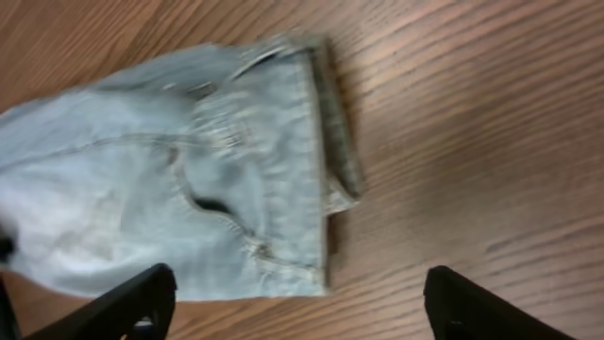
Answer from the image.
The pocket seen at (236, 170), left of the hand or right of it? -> The pocket seen at (236, 170)? left.
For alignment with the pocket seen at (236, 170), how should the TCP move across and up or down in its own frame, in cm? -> The gripper should go 5.2cm to the left and 3.3cm down.
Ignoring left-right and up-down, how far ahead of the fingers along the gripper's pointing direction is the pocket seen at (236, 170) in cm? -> Estimated 15.4cm.
